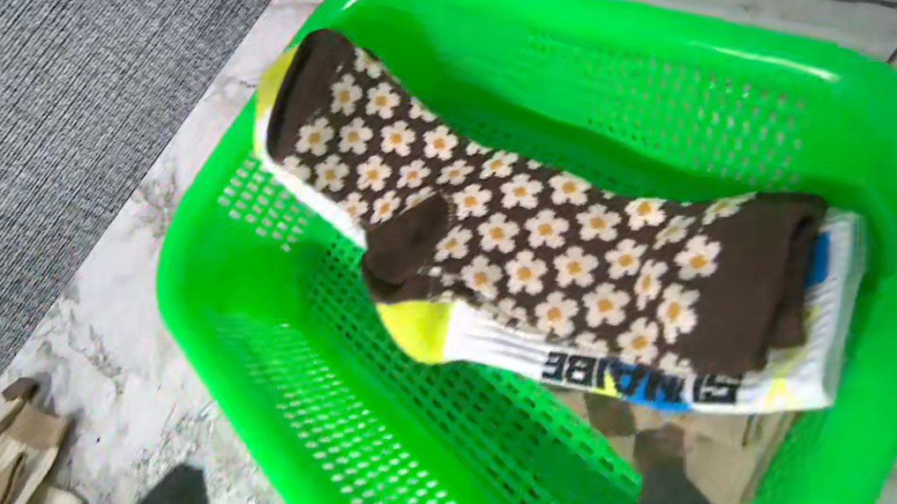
the basket seen at 463,499 forward distance from tips along the gripper's pointing direction	135 mm.
the basket seen at 463,499 left or right of hand	Right.
